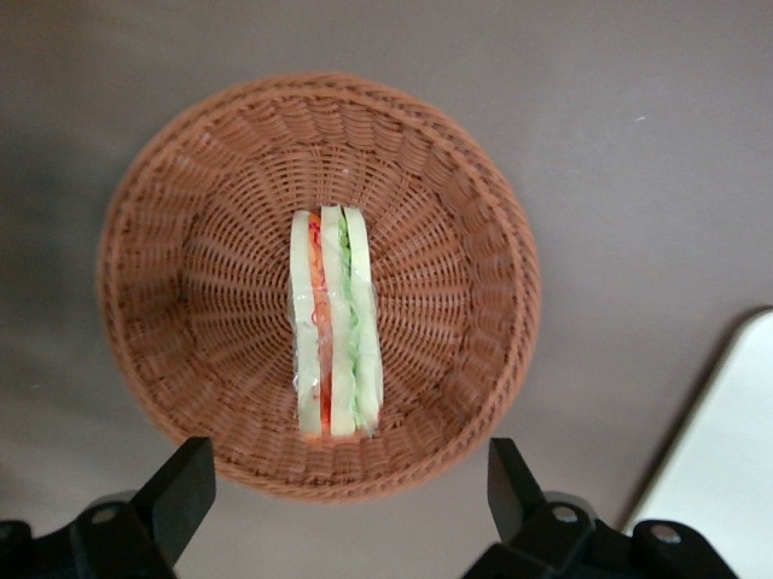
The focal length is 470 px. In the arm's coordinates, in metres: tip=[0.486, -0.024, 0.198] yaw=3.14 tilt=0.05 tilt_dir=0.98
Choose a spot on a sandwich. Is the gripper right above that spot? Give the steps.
Sandwich: pixel (336, 323)
Spot straight below the gripper: (375, 332)
Error right in the image ≈ -0.024 m
Error up in the image ≈ 0.007 m
Image right, in the arm's axes = (cos(yaw), sin(yaw)) = (cos(3.14), sin(3.14)) = (-1.000, 0.002)
Image up, in the arm's axes = (-sin(yaw), cos(yaw)) = (-0.002, -1.000)
Move = error right × image right + error up × image up = -0.024 × (-1.000, 0.002) + 0.007 × (-0.002, -1.000) = (0.024, -0.007) m
Goal = tip + move = (0.486, -0.024) + (0.024, -0.007) = (0.510, -0.031) m
Distance to move = √(0.024² + (-0.007)²) = 0.025 m
Lined up (within 0.02 m)? 0.025 ≥ 0.02, so no
